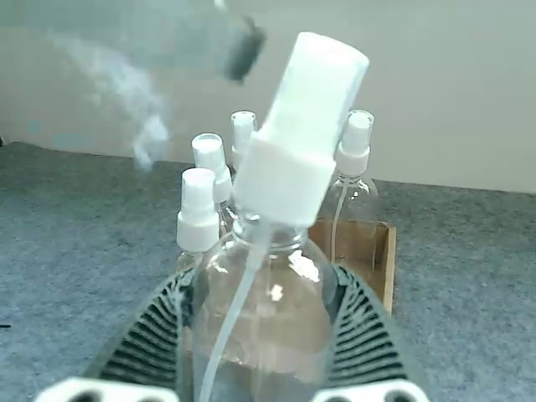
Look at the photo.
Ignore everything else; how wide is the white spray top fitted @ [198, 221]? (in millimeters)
17 millimeters
